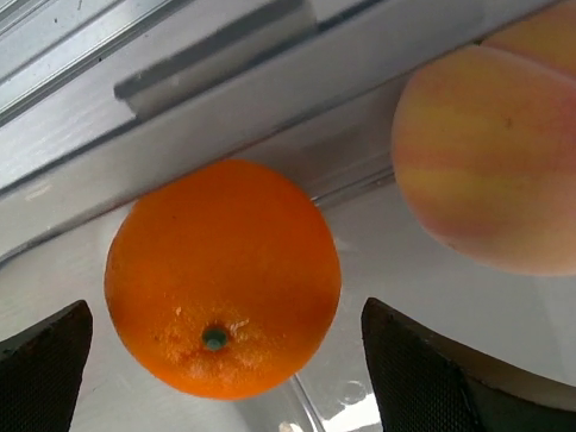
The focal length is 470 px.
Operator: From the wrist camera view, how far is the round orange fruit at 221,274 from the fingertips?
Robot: Around 3 centimetres, I'd say.
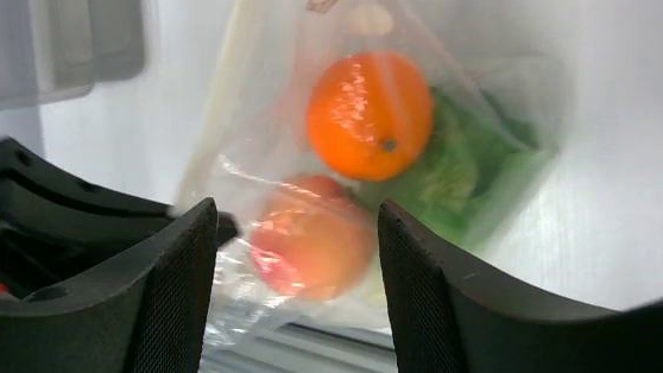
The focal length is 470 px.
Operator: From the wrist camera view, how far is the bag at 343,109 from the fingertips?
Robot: Around 14 centimetres, I'd say.
